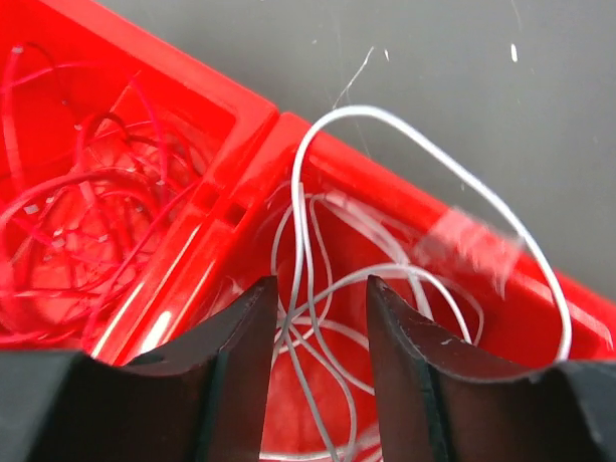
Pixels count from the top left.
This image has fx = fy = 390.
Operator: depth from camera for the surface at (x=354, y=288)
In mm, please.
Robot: 184 mm.
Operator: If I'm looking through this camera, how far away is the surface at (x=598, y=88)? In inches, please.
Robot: 7.2 in.
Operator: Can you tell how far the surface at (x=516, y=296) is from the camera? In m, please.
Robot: 0.107 m.
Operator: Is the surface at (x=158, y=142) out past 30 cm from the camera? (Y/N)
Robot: N.
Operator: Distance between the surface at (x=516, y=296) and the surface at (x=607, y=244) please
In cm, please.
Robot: 10.5 cm.
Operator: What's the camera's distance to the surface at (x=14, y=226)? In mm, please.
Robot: 200 mm.
